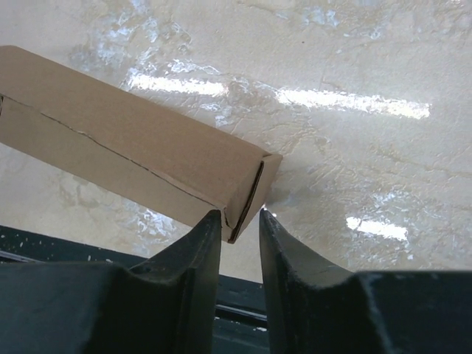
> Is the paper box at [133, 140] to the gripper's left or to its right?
Left.
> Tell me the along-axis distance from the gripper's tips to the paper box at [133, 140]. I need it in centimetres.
4.0cm.
